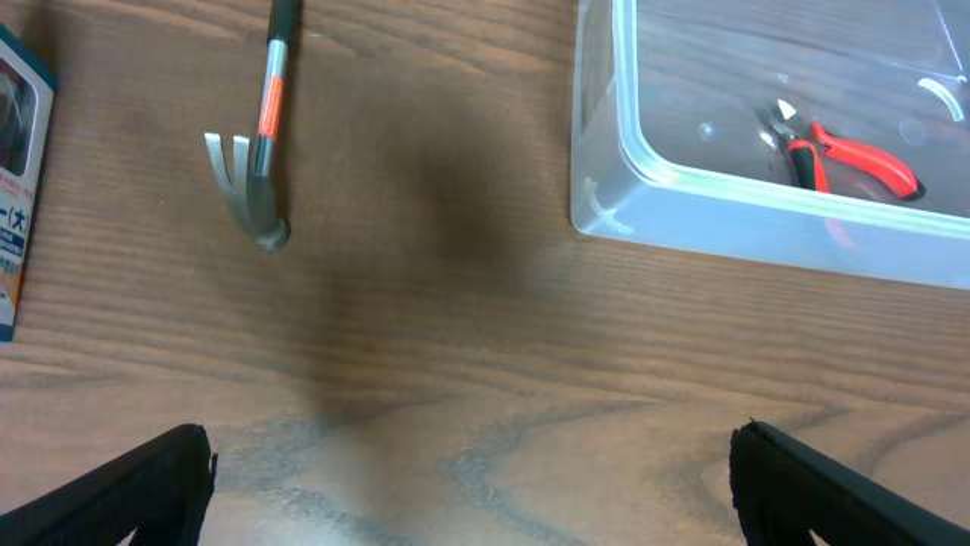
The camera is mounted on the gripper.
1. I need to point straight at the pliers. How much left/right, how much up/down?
Right: 19.9 centimetres and up: 1.4 centimetres.
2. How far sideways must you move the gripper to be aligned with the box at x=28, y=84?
Left: 21.2 centimetres.
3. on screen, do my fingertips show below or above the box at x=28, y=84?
Below.
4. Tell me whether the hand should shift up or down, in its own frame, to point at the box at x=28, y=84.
Up.
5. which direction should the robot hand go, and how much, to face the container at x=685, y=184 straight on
Right: 7.2 centimetres and up: 2.3 centimetres.
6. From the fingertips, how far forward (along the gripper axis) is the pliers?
25.2 centimetres.
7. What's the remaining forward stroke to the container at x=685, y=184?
10.3 centimetres.
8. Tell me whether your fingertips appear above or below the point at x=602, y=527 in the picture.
Above.
